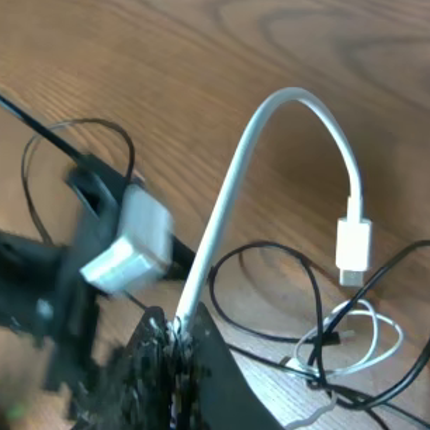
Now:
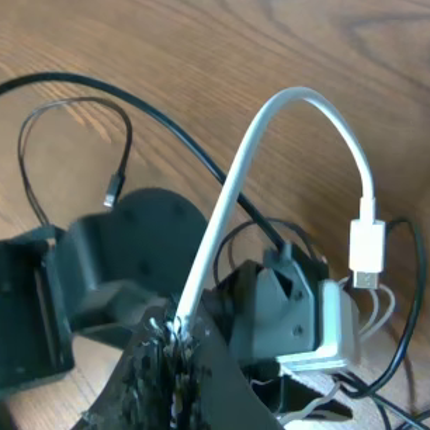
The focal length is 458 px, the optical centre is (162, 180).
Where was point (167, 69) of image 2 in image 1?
[169, 91]
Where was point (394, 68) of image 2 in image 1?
[391, 89]
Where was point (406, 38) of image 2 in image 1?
[403, 61]
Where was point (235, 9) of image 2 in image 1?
[235, 32]
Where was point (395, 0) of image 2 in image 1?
[391, 24]
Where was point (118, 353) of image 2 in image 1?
on the gripper
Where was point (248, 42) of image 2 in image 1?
[247, 65]
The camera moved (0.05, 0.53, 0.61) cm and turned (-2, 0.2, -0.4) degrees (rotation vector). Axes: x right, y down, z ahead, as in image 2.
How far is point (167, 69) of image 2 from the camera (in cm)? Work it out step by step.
Same point in image 1: (169, 91)
Lens distortion: small
Without the rotation = (169, 91) rotated by (2, -0.2, 0.4) degrees = (168, 74)
Parallax in y = 74 − 69 = 5 px, too small to triangulate
Estimated depth ≈ 60.1 cm
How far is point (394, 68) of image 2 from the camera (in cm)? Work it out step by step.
Same point in image 1: (391, 89)
Lens distortion: small
Without the rotation = (391, 89) rotated by (2, -0.2, 0.4) degrees = (391, 74)
Parallax in y = 74 − 68 = 6 px, too small to triangulate
Estimated depth ≈ 45.3 cm
